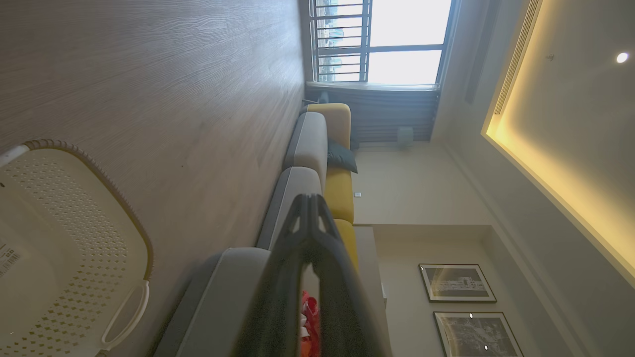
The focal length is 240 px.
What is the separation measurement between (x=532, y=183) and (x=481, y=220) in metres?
0.65

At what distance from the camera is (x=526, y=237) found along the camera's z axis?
8.386 ft

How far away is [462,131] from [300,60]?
280.2 cm

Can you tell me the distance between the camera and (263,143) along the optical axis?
159.9cm

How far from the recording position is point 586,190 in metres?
2.12

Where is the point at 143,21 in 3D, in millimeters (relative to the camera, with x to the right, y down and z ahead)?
(-445, -389, 611)

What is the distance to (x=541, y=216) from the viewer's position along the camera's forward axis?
95.00 inches

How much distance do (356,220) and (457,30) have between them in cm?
314.5

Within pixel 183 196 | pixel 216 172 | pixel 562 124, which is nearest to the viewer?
pixel 183 196

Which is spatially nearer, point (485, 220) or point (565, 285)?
point (565, 285)

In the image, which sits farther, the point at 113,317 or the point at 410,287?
the point at 410,287

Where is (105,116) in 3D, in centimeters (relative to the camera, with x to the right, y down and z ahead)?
(-45.3, -11.8, 51.2)

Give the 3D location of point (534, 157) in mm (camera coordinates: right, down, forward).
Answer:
(2542, -153, 2719)

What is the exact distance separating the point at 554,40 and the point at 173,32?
11.565 ft

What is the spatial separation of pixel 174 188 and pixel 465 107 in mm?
4352

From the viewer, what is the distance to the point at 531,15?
2577 millimetres

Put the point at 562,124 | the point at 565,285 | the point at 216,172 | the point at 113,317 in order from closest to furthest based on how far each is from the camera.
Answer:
the point at 113,317, the point at 216,172, the point at 565,285, the point at 562,124

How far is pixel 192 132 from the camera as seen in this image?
82.8 cm

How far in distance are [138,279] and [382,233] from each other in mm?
2648

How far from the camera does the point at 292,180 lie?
1.83m

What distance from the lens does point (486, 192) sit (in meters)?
3.22

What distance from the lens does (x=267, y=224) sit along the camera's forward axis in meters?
1.49

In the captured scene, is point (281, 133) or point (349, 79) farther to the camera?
point (349, 79)
